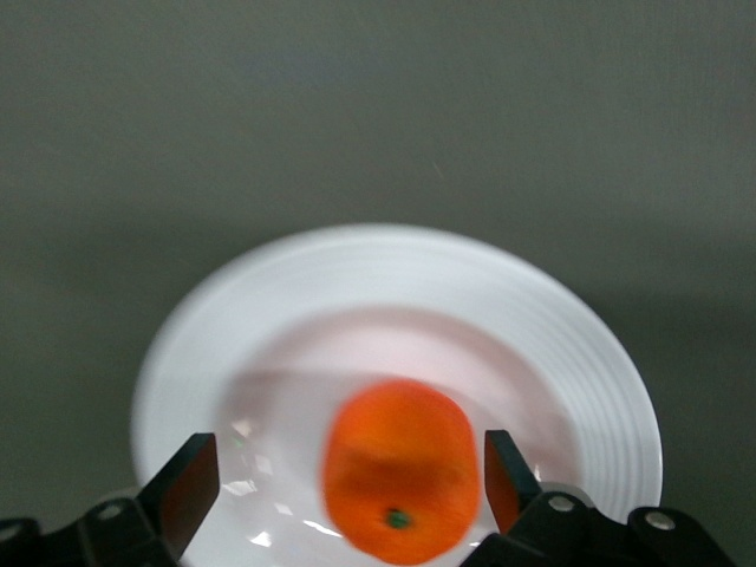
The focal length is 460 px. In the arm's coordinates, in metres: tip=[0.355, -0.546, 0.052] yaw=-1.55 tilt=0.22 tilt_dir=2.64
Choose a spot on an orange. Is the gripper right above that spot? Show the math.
Orange: at (402, 471)
Spot straight below the gripper: (359, 437)
Offset right in the image ≈ 0.018 m
Offset up in the image ≈ -0.007 m
Image right, in the arm's axes = (cos(yaw), sin(yaw)) = (cos(-1.55), sin(-1.55)) = (0.021, -1.000)
Image up, in the arm's axes = (-sin(yaw), cos(yaw)) = (1.000, 0.021)
Move = offset right × image right + offset up × image up = 0.018 × (0.021, -1.000) + (-0.007) × (1.000, 0.021) = (-0.007, -0.018) m
New position = tip + move = (0.355, -0.546) + (-0.007, -0.018) = (0.348, -0.564) m
Length of the move = √((-0.007)² + (-0.018)²) = 0.019 m
Lined up (within 0.02 m)? 0.019 < 0.02, so yes
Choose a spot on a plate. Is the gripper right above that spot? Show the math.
Plate: at (568, 353)
Spot straight below the gripper: (359, 437)
Offset right in the image ≈ 0.083 m
Offset up in the image ≈ 0.028 m
Image right, in the arm's axes = (cos(yaw), sin(yaw)) = (cos(-1.55), sin(-1.55)) = (0.021, -1.000)
Image up, in the arm's axes = (-sin(yaw), cos(yaw)) = (1.000, 0.021)
Move = offset right × image right + offset up × image up = 0.083 × (0.021, -1.000) + 0.028 × (1.000, 0.021) = (0.030, -0.082) m
New position = tip + move = (0.355, -0.546) + (0.030, -0.082) = (0.385, -0.628) m
Length of the move = √(0.030² + (-0.082)²) = 0.087 m
Lined up (within 0.02 m)? 0.087 ≥ 0.02, so no
